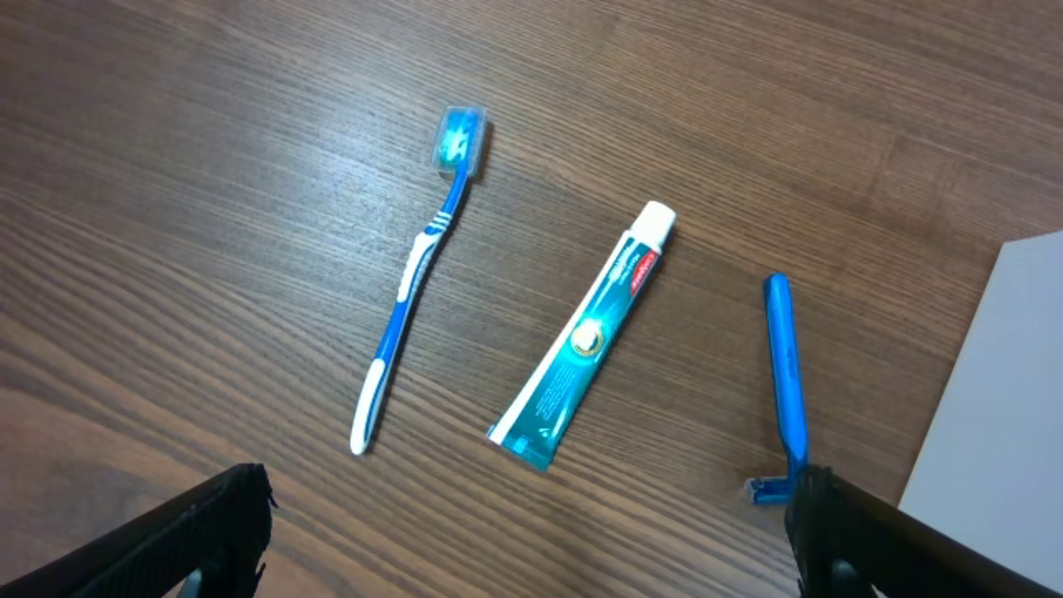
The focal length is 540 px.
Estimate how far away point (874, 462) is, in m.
0.272
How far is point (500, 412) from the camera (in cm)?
27.6
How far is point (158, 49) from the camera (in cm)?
29.4
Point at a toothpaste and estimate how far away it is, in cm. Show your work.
Position in the image: (525, 432)
Endpoints: (515, 452), (674, 213)
Size in the image = sqrt((674 - 515)^2 + (452 - 213)^2) = 287 px
Actual size ≈ 14.2 cm
Distance = focal length * actual size / size in the image = 540 * 14.2 / 287 = 26.7 cm
